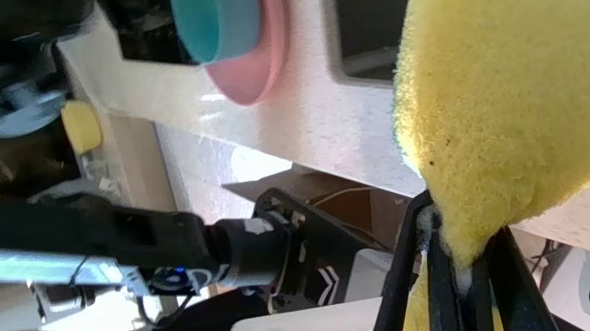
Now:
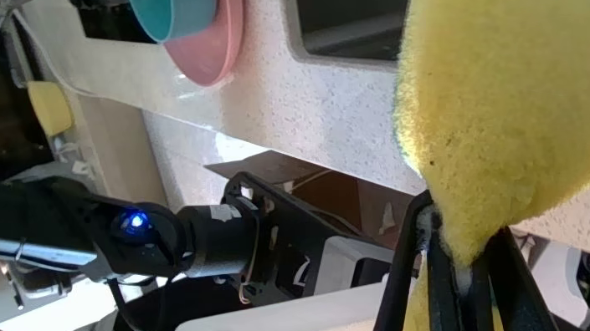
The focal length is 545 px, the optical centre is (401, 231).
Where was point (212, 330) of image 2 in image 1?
[265, 328]
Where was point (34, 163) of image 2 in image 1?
[61, 179]
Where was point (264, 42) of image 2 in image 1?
[304, 65]
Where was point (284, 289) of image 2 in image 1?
[312, 300]
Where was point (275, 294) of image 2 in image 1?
[304, 305]
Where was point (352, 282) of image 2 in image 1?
[382, 292]
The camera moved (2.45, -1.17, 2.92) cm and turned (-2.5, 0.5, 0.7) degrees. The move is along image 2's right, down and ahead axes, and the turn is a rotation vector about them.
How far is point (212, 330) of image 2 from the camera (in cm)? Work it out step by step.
In image 1: (265, 328)
Lens distortion: small
Corrected for the turn = (265, 328) rotated by (2.5, -0.5, -0.7) degrees = (262, 305)
Parallax in x = 262 - 212 = 50 px
Pixels from centre = 262 - 401 = -139 px
Depth = (focal length × move right - pixels from centre × move ahead) / parallax = (545 × 2.45 - (-139) × 2.92) / 50 = (1335.25 - (-405.88)) / 50 = 1741.13 / 50 = 34.8 cm
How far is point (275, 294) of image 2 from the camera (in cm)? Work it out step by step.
In image 1: (304, 305)
Lens distortion: small
Corrected for the turn = (304, 305) rotated by (2.5, -0.5, -0.7) degrees = (300, 282)
Parallax in x = 300 - 275 = 25 px
Pixels from centre = 300 - 401 = -101 px
Depth = (focal length × move right - pixels from centre × move ahead) / parallax = (545 × 2.45 - (-101) × 2.92) / 25 = (1335.25 - (-294.92)) / 25 = 1630.17 / 25 = 65.2 cm
